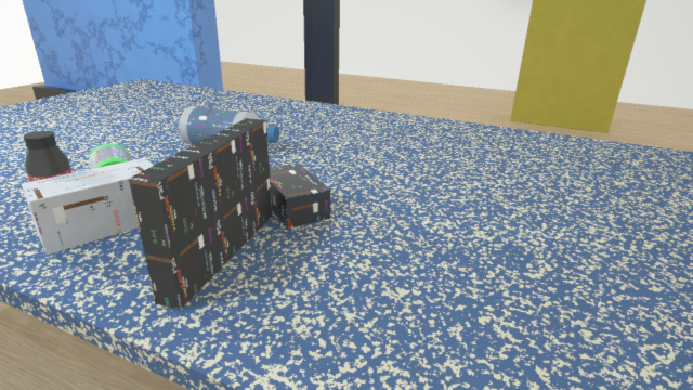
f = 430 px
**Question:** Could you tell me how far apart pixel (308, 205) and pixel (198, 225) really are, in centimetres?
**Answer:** 16.0

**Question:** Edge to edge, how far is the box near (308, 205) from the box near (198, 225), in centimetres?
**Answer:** 0.5

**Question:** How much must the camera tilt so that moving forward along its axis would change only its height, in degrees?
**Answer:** 65

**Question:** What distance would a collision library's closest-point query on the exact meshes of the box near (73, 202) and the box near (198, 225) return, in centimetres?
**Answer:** 9.4

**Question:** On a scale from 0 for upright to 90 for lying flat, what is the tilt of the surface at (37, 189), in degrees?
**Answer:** 90

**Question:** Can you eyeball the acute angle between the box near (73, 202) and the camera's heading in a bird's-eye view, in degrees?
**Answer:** 48

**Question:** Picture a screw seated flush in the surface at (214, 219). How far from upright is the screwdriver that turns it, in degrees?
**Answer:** 90

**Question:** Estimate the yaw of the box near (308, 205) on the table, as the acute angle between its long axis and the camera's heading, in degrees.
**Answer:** 29

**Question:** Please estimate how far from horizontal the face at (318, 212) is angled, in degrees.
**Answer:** 90

